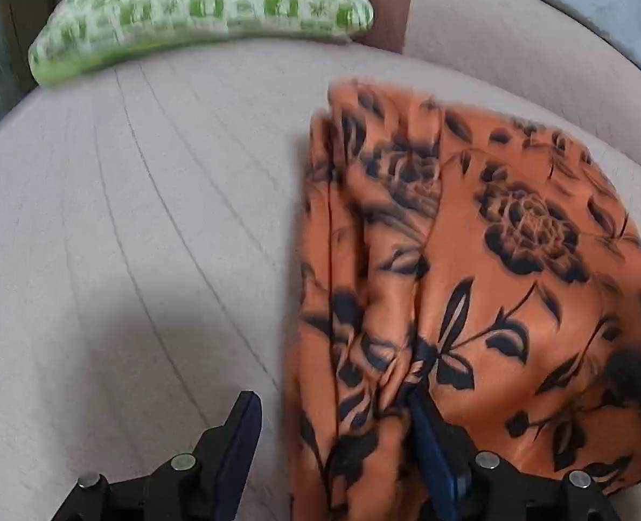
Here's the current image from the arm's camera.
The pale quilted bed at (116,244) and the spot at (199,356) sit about 9.9 cm from each other.
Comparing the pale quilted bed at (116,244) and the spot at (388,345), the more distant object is the pale quilted bed at (116,244).
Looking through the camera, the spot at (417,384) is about 10.9 cm away.
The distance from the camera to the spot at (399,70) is 39.9 cm.
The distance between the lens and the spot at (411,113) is 18.0 cm.
